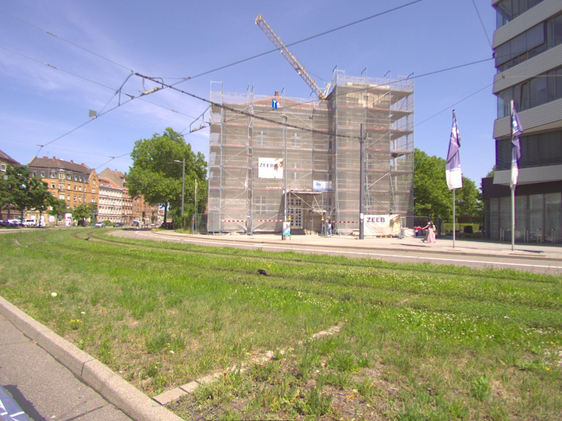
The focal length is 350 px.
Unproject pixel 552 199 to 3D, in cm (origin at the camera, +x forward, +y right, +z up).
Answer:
(2804, 2098, 87)

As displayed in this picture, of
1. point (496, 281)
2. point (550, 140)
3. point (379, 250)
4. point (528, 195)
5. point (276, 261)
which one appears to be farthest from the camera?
point (528, 195)

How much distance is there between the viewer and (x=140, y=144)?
60176mm

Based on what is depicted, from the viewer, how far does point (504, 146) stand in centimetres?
2905

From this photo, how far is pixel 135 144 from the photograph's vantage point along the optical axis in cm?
5993

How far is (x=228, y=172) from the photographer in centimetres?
3496

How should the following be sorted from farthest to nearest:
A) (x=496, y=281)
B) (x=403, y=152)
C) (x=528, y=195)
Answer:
(x=403, y=152) > (x=528, y=195) > (x=496, y=281)

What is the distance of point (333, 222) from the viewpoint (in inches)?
1239

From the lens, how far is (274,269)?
10279mm

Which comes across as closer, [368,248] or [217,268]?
[217,268]

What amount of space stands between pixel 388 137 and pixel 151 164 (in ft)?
128

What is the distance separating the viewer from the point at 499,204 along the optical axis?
3228 cm

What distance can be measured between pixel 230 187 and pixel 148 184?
23.9 metres

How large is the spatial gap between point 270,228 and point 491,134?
20.9 metres

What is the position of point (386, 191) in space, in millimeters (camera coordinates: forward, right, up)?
(36973, 10956, 1929)

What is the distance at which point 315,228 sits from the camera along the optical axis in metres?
36.7

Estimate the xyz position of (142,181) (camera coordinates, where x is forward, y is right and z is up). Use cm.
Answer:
(5348, -2155, 438)

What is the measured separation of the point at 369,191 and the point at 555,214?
1442 cm

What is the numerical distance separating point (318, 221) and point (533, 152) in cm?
1872

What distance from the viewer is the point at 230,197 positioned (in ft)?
115

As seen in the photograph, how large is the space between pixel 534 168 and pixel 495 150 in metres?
3.16

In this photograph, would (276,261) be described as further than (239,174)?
No

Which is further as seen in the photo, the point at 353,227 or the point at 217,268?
the point at 353,227
